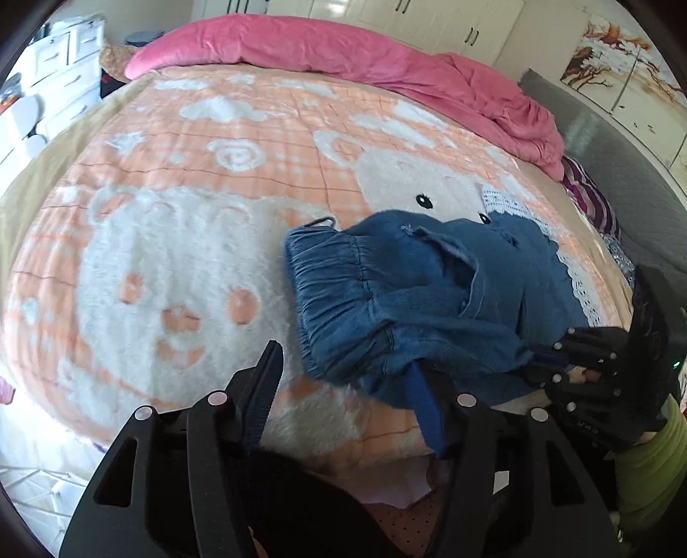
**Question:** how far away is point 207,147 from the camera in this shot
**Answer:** Approximately 10.0 inches.

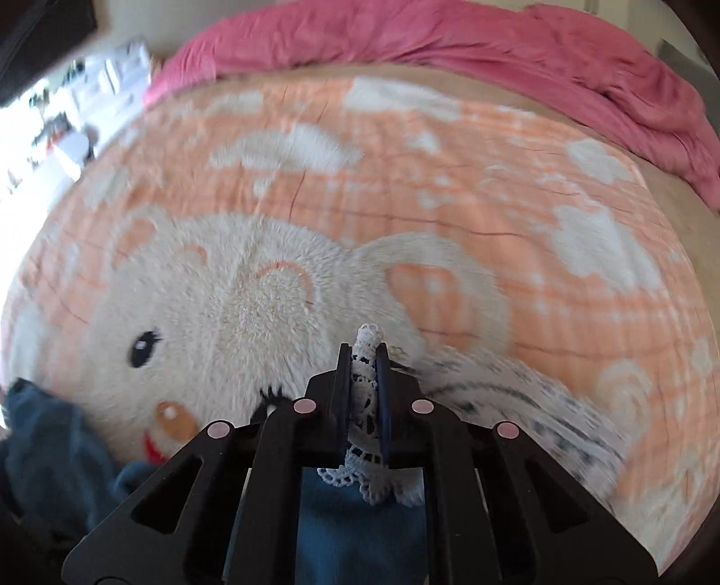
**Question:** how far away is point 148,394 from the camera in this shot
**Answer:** Approximately 5.3 inches.

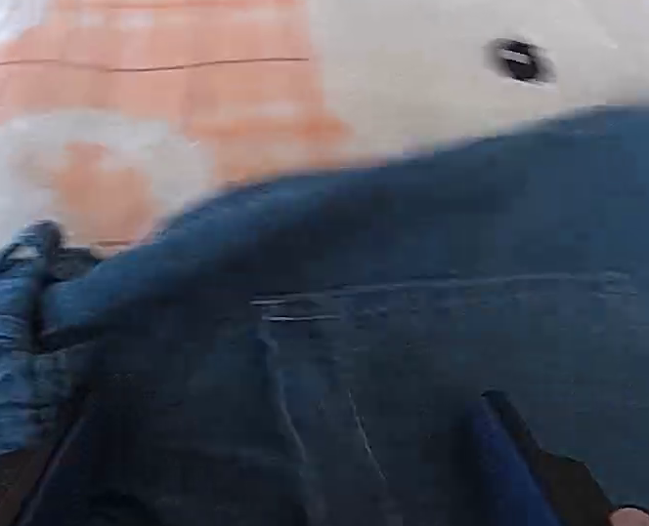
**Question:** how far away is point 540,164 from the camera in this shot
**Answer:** Approximately 6.2 inches.

